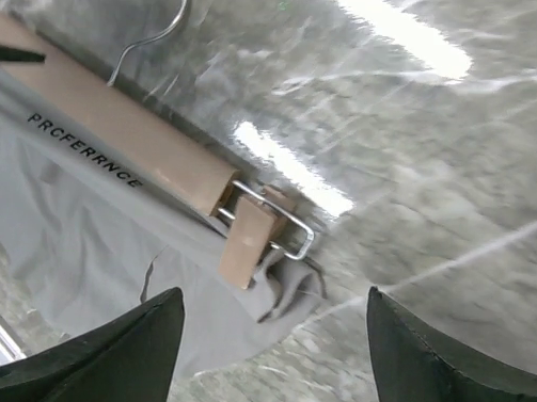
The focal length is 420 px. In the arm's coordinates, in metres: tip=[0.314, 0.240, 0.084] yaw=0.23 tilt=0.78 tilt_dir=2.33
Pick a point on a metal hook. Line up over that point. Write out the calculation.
Metal hook: at (178, 17)
Where the gripper would land: (342, 255)
Gap right in the image ≈ -0.094 m
Gap up in the image ≈ 0.122 m
Image right, in the arm's axes = (cos(yaw), sin(yaw)) = (cos(0.23), sin(0.23)) = (0.974, 0.228)
Image up, in the arm's axes = (-sin(yaw), cos(yaw)) = (-0.228, 0.974)
Move = gap right · image right + gap up · image up = -0.094 · (0.974, 0.228) + 0.122 · (-0.228, 0.974) = (-0.119, 0.097) m
Target = tip + move = (0.314, 0.240) + (-0.119, 0.097) = (0.195, 0.337) m
Distance to move = √((-0.119)² + 0.097²) = 0.154 m
Already lined up (within 0.02 m)? 0.154 ≥ 0.02, so no
